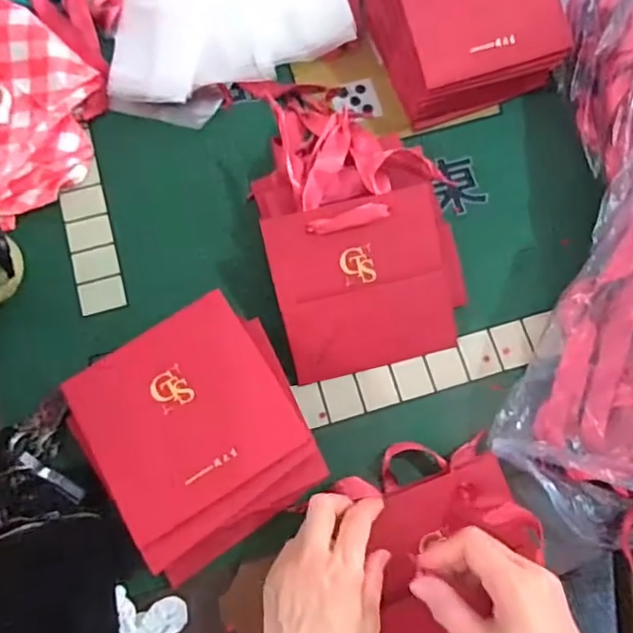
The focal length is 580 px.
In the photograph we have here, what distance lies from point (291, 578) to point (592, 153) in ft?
1.47

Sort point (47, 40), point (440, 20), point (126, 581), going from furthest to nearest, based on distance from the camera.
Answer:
point (47, 40)
point (440, 20)
point (126, 581)

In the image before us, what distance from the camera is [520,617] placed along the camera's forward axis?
1.067 feet

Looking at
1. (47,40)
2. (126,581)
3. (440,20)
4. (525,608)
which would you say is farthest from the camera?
(47,40)

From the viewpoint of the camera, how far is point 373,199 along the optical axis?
1.521 ft

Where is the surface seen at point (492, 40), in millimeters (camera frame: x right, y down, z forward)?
(155, -240, 501)

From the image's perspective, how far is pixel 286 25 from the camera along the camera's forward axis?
0.58m

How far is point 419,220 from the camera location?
46.5cm

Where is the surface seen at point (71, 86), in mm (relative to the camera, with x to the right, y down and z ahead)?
(-221, -209, 546)

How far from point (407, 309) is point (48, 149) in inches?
14.06

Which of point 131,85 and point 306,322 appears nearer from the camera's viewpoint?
point 306,322

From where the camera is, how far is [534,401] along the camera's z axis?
46.4 centimetres

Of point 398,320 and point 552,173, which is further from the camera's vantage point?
point 552,173

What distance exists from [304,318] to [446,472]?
0.17 metres

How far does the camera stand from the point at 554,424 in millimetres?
442

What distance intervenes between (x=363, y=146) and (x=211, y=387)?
237mm

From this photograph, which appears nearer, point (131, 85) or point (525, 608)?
point (525, 608)

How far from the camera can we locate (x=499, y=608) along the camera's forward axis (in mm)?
332

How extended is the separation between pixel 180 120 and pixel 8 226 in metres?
0.18

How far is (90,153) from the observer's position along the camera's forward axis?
0.55 meters

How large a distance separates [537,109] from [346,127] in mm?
193

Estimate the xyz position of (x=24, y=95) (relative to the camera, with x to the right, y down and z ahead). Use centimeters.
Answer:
(-26.3, -19.9, 54.6)

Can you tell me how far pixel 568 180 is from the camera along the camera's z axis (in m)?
0.54
